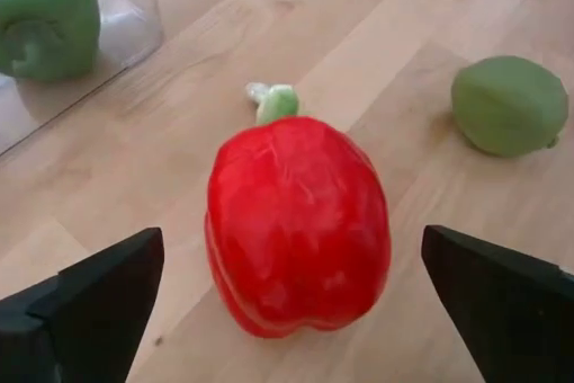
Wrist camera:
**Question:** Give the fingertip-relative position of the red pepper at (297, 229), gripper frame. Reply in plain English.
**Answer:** 0.3 centimeters right, 0.0 centimeters up and 1.2 centimeters forward, gripper frame.

